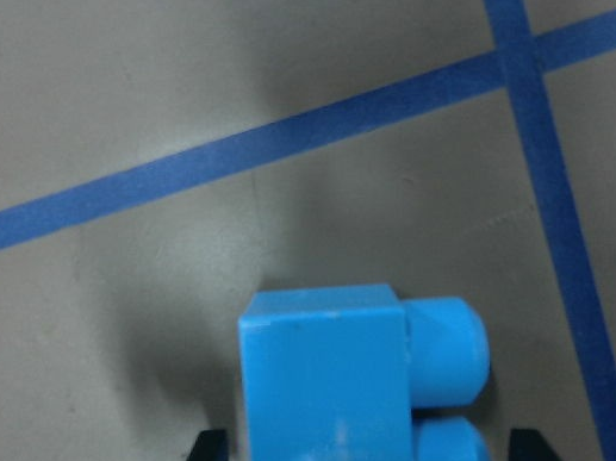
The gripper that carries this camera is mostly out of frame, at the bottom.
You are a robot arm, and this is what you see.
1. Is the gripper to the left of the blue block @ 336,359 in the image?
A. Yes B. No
B
